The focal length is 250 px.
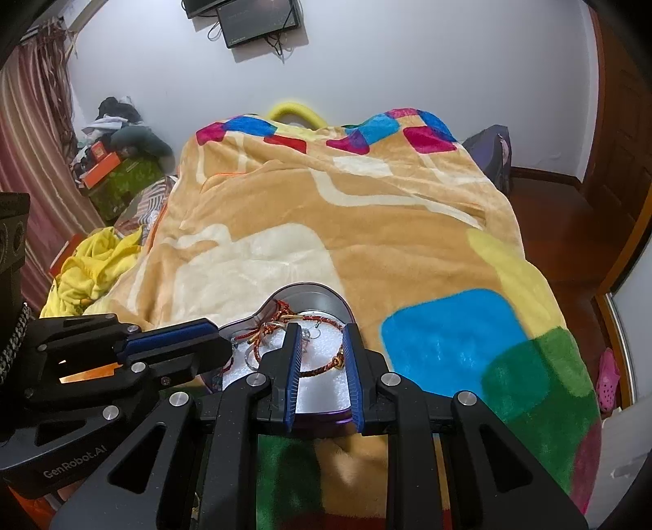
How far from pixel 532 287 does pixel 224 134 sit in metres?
0.68

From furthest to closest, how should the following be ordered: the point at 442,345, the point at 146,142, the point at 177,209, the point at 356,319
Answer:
the point at 146,142, the point at 177,209, the point at 356,319, the point at 442,345

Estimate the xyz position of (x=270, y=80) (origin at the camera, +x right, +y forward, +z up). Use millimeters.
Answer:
(-256, 1073, 1033)

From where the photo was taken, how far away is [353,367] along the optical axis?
0.09 meters

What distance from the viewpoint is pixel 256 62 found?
0.99m

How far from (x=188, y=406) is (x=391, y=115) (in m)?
0.73

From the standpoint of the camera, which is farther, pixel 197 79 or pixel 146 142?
pixel 146 142

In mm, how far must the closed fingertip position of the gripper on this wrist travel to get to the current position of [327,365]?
17

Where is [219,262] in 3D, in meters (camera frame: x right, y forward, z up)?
(-0.106, 0.260, 0.007)

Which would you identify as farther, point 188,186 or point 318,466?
point 188,186

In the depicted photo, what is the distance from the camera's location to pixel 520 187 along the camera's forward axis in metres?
1.15

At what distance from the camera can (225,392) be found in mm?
71

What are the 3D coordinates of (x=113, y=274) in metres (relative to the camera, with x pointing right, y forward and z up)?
(-0.485, 0.452, -0.011)

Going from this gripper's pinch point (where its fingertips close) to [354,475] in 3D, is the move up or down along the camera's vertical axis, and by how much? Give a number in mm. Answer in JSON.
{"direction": "down", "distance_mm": 70}

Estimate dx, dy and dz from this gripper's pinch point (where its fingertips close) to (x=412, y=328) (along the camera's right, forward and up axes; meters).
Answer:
(0.064, 0.032, -0.004)

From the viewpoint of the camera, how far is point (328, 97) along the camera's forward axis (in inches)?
44.45

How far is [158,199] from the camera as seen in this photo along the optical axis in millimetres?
899

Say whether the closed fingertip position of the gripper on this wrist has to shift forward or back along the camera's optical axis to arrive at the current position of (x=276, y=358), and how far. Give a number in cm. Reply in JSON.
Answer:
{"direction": "back", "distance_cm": 3.6}

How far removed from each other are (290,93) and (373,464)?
1.49 metres

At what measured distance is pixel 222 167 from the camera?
0.53 m

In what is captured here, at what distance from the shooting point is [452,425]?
60 millimetres

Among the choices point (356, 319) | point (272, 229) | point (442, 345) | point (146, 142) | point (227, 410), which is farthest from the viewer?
point (146, 142)

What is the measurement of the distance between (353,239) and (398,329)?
10.5cm

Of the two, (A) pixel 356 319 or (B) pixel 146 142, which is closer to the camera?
(A) pixel 356 319

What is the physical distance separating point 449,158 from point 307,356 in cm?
53.3

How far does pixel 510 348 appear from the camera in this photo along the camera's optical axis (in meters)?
0.13

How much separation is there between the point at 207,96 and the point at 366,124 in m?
1.15
